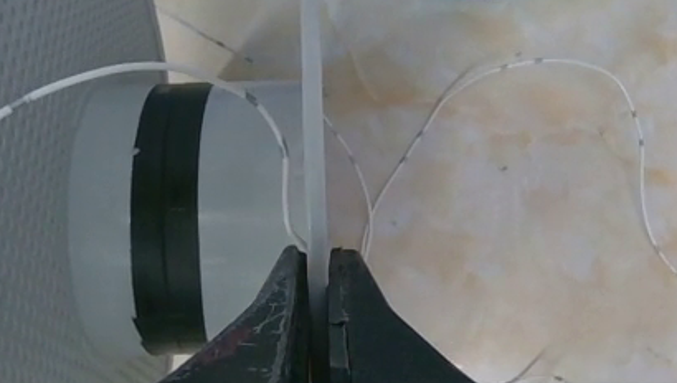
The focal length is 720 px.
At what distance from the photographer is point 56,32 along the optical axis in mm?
165

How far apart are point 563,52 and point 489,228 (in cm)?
8.7

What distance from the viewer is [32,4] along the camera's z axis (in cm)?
15.4

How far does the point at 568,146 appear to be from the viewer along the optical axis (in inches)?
12.50

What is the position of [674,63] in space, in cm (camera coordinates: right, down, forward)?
(15.2, -5.8, 31.8)

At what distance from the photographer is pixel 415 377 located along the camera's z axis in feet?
0.270

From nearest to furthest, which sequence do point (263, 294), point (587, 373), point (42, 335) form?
point (263, 294), point (42, 335), point (587, 373)

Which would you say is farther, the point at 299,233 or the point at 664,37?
the point at 664,37

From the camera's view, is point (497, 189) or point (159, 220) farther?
point (497, 189)

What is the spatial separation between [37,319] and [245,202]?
52mm

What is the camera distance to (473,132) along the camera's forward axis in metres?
0.319

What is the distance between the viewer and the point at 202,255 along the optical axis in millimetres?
177

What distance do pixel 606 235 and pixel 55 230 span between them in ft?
0.779

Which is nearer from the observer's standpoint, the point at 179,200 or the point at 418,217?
the point at 179,200

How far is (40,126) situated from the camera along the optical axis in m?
0.157

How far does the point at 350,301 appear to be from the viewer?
0.362 ft

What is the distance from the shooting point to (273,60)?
324mm

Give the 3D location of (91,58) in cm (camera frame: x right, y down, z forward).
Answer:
(-6.4, -3.4, 18.4)

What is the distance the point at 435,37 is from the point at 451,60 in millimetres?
13

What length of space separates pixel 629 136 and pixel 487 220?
0.244 feet

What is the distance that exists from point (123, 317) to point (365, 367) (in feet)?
0.377

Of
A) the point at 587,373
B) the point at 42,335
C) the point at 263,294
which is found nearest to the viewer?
the point at 263,294

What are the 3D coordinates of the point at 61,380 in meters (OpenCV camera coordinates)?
(-0.064, 0.043, 0.167)
